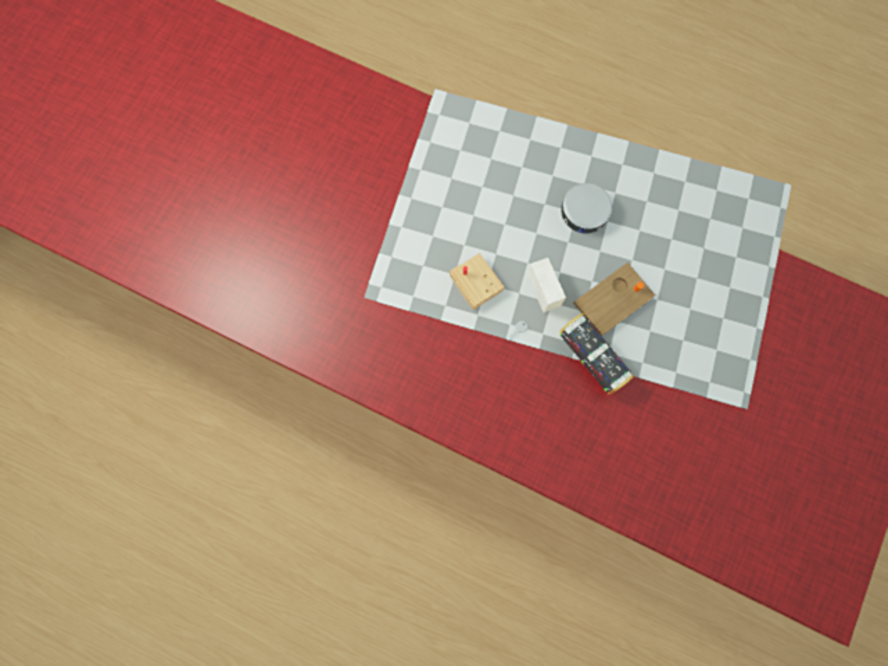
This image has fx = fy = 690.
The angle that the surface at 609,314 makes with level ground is 0 degrees.
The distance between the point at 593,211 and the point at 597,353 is 25.5 cm.
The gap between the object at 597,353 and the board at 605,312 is 1.0 cm.
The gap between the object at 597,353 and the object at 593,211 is 15.6 cm.
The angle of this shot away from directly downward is 14 degrees.
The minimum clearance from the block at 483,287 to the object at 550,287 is 5.1 cm.
